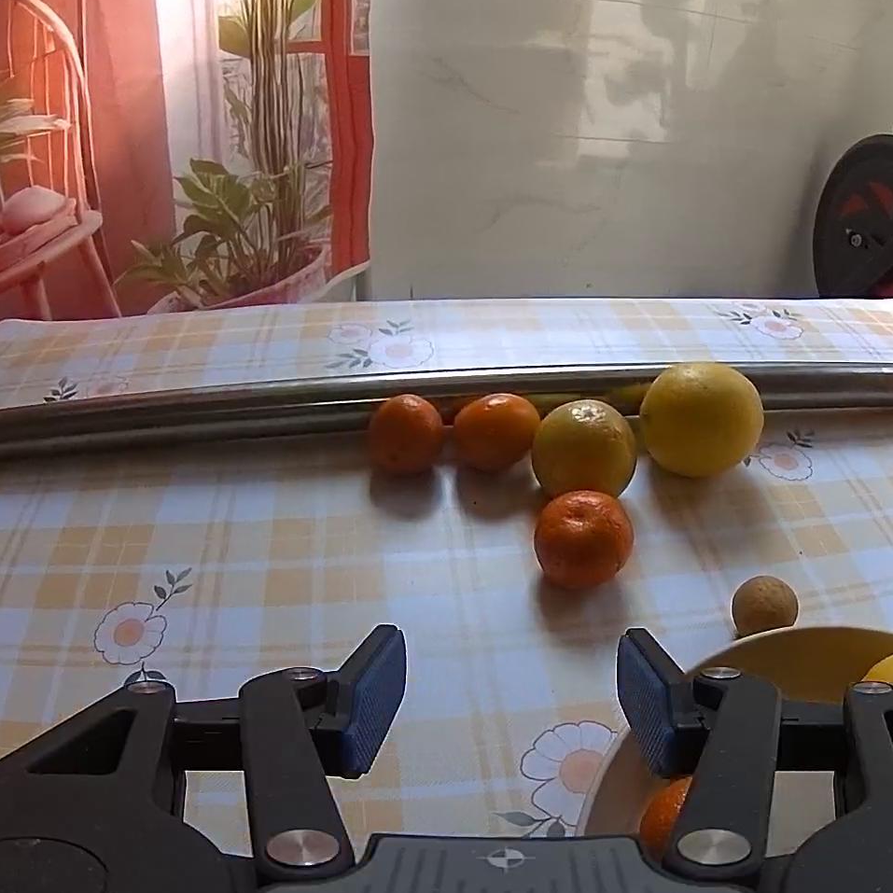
If the yellow-green citrus slid sideways at a constant speed, which way, left or right, would get it out of the photo sooner?
Answer: right
For a person standing where the camera is and facing the same way, which hand, right or left, is farther from the yellow-green citrus?
Answer: left
